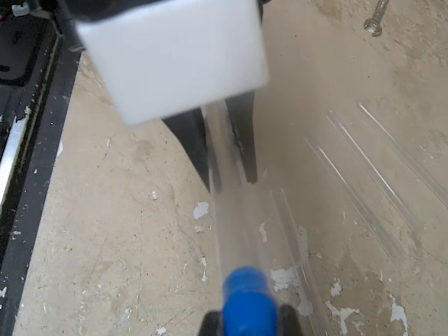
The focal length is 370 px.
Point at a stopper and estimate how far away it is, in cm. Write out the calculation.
Pixel: (247, 335)
Endpoints: (223, 320), (276, 320)
Size in the image = 276 - 223 = 53 px
Actual size ≈ 1.3 cm
Distance from the camera = focal length · actual size / size in the image = 370 · 1.3 / 53 = 9.1 cm
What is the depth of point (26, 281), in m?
0.266
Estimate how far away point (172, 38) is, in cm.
6.1
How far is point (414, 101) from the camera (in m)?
0.475
